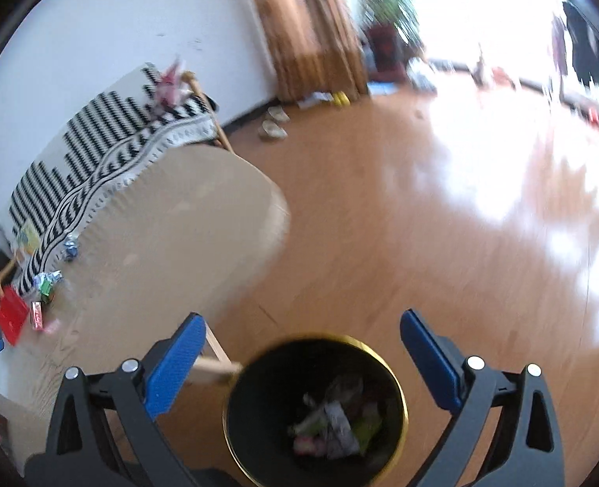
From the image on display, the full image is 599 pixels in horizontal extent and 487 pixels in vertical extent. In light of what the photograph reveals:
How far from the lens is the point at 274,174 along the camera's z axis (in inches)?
45.61

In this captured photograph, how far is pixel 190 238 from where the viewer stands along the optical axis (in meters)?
0.22

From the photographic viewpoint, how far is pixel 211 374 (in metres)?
0.30

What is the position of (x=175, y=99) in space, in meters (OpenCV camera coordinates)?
(-0.627, -0.729, 0.942)

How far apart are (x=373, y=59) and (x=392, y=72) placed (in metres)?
0.21

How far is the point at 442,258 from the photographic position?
0.61m

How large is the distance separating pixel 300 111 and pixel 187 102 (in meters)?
1.01

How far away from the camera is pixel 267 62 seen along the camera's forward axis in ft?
5.65

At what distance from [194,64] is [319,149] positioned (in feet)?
4.26

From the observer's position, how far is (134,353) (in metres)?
0.15

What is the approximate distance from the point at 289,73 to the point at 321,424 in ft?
7.41

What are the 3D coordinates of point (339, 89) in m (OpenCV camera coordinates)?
(0.306, -1.210, 1.605)

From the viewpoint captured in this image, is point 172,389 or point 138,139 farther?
point 138,139

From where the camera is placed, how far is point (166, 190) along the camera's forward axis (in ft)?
1.07

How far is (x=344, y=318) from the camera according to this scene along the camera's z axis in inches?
23.46

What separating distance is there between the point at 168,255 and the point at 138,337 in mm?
87

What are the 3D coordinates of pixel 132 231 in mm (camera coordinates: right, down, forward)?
(-236, -17, 282)

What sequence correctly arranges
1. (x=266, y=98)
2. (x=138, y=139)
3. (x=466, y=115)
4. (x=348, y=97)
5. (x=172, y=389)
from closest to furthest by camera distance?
(x=172, y=389)
(x=138, y=139)
(x=466, y=115)
(x=348, y=97)
(x=266, y=98)

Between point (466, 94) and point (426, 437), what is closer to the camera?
point (426, 437)

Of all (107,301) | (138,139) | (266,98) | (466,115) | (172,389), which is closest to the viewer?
(172,389)

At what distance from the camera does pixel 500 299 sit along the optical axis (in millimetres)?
469

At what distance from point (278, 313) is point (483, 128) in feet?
4.75

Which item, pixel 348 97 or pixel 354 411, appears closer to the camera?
pixel 354 411
